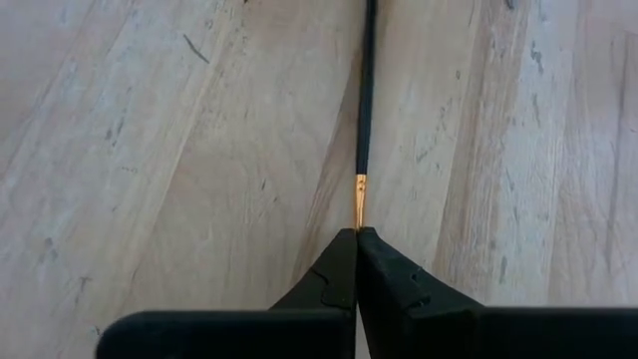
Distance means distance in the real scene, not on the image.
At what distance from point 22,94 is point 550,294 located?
16.2 cm

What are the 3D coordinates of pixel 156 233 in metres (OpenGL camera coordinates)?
(-0.044, -0.013, -0.085)

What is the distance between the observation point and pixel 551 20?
0.109m

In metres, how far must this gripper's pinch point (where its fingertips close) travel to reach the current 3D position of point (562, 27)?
0.103

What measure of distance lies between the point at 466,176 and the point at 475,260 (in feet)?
0.086

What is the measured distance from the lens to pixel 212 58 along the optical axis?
9.5 centimetres

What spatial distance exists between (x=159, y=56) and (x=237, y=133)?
32mm

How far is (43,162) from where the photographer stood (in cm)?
8.4

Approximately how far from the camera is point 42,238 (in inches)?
3.26

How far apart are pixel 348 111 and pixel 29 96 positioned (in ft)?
0.283

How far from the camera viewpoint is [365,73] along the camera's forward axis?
93 mm

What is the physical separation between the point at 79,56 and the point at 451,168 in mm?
113

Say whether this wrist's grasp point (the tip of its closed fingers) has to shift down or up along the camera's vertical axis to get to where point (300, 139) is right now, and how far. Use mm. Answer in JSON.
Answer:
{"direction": "up", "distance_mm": 31}

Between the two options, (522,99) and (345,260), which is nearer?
(345,260)

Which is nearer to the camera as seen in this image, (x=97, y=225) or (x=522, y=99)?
(x=97, y=225)

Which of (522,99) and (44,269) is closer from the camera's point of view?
(44,269)

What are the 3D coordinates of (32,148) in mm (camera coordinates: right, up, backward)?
(-76, 9, -84)

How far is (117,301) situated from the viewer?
0.083 metres

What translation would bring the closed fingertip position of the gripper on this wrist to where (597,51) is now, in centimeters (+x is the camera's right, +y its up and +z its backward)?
(8.5, 6.4, 0.0)

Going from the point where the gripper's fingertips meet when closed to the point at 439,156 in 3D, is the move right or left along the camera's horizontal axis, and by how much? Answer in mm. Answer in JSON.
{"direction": "right", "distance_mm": 27}

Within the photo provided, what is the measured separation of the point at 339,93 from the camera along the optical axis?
0.092m

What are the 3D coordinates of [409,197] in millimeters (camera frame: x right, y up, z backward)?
(26, -4, -97)

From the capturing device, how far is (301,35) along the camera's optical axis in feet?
0.307

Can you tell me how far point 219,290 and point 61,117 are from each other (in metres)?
0.063

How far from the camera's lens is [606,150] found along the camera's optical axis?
10.6cm
